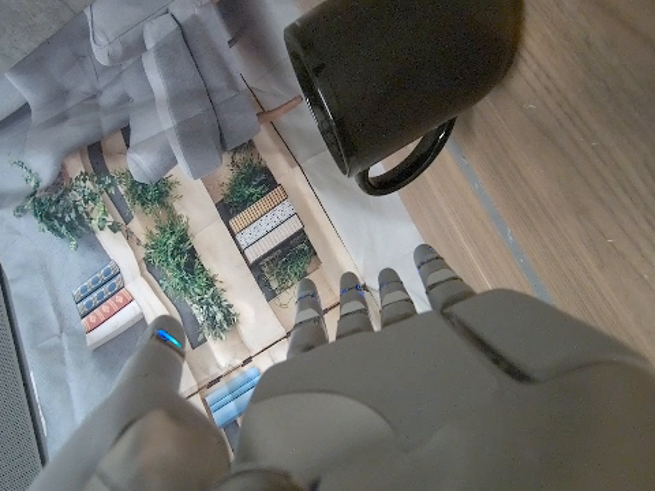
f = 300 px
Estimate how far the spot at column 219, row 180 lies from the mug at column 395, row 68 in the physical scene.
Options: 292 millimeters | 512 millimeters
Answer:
512 millimeters
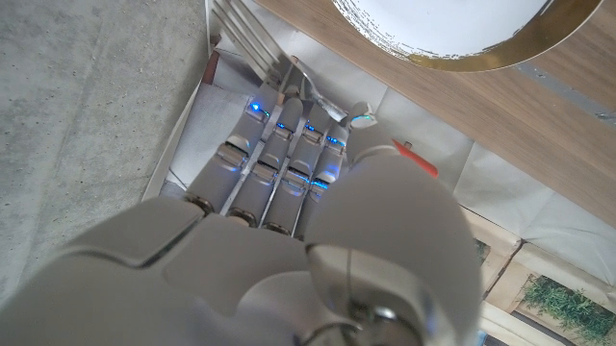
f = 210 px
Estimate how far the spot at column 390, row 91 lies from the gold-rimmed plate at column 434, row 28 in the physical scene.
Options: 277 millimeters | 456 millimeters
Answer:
277 millimeters
